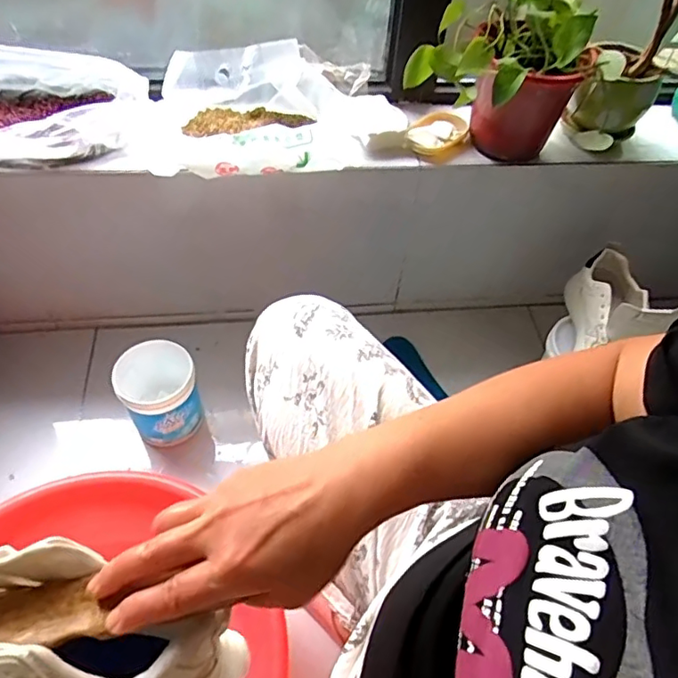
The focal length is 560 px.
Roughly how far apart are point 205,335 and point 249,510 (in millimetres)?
706

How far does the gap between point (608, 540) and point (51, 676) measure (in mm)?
278

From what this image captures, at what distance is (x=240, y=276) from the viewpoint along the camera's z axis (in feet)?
3.409

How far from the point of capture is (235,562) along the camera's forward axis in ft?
0.957

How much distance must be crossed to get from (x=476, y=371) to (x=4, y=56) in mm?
934

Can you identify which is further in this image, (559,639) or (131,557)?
(131,557)

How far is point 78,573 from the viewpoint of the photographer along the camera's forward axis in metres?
0.341

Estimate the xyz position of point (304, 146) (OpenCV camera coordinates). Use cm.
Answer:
(-4.5, -25.0, 72.8)

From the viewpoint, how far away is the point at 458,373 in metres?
1.122

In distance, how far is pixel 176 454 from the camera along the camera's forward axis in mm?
879

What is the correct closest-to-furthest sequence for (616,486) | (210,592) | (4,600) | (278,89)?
1. (616,486)
2. (210,592)
3. (4,600)
4. (278,89)

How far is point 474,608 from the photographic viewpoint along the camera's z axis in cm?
28.2

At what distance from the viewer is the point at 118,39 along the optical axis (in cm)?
99.0

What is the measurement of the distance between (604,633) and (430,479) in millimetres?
136

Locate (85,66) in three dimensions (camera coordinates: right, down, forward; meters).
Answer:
(-0.360, -0.389, 0.807)

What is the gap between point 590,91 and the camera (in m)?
0.716

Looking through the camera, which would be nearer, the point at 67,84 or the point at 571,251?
the point at 67,84

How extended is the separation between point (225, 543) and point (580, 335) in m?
0.695

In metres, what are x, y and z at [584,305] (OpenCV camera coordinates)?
(0.372, -0.052, 0.838)

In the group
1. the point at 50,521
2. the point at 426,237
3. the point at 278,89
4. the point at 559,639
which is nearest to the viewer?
the point at 559,639

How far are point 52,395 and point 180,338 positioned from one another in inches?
9.13

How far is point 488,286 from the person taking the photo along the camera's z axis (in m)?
1.028

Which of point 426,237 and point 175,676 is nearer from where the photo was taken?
point 175,676
